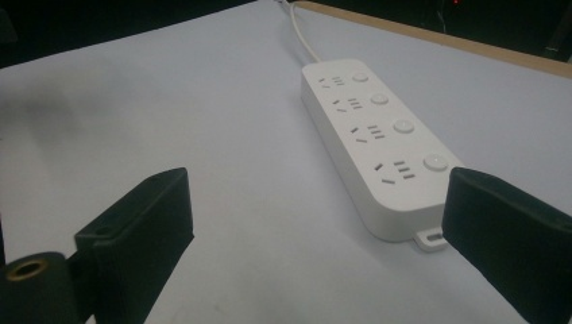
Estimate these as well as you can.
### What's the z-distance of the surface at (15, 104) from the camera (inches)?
13.2 inches

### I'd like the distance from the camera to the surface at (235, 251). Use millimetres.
185 millimetres

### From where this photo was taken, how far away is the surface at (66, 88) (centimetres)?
36.1 centimetres

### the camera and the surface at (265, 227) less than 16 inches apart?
yep

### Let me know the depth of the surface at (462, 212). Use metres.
0.086 metres

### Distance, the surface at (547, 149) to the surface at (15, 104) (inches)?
21.2 inches

